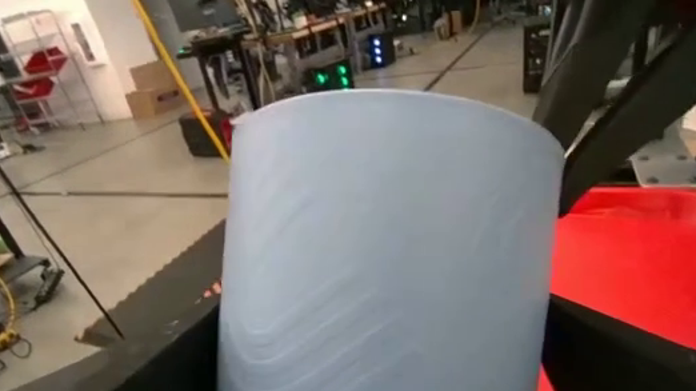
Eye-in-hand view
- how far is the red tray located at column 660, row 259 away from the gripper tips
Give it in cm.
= 31.0
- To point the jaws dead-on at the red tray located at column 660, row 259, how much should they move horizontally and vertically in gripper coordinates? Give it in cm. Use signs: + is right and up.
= [22.7, -6.4]
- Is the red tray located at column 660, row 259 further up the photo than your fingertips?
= yes
